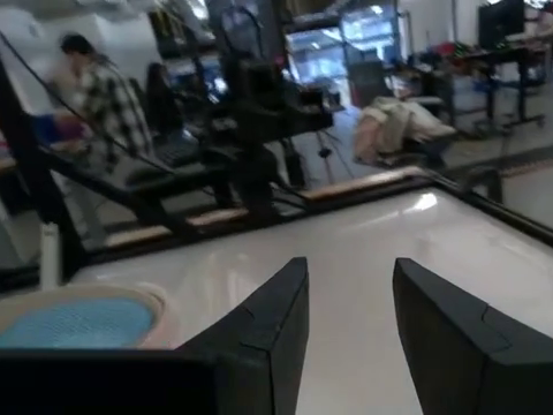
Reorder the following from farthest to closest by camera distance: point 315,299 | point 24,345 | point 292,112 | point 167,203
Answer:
point 167,203 > point 292,112 > point 315,299 > point 24,345

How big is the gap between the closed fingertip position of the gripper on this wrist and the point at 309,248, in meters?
0.516

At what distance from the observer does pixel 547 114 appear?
11.616 ft

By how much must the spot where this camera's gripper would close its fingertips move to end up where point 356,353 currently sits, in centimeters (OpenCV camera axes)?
(5.9, 12.7, 25.9)

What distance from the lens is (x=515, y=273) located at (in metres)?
0.423

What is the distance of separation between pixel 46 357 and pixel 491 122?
410.0 centimetres

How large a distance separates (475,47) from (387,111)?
6.638ft

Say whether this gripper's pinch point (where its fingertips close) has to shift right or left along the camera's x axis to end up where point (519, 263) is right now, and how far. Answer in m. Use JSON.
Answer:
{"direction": "right", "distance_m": 0.284}

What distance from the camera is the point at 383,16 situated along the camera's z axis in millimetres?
4046

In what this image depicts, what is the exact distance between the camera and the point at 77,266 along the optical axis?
0.766 meters

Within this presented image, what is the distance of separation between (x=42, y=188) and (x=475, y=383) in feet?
2.649

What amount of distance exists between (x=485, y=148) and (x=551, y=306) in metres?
3.385

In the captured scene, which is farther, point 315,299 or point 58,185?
point 58,185

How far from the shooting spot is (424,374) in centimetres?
8.0

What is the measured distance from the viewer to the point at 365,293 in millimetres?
461

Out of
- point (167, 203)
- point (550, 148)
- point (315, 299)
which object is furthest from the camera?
point (550, 148)

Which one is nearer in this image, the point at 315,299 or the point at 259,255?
the point at 315,299

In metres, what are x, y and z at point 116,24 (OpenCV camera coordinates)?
(-1.710, -1.976, 4.230)

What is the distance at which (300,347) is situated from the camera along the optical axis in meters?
0.088

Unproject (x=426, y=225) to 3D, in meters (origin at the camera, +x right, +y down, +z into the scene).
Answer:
(0.250, 0.030, 0.600)

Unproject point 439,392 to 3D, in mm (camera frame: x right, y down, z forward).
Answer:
(33, 38, 72)

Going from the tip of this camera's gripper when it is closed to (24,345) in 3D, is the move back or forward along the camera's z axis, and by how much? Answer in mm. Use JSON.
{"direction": "forward", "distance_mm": 238}

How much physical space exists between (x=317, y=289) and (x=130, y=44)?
4548mm

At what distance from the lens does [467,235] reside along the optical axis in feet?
1.770

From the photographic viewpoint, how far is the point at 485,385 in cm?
5.6

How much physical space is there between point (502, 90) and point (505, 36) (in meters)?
0.494

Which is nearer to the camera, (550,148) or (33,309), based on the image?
(33,309)
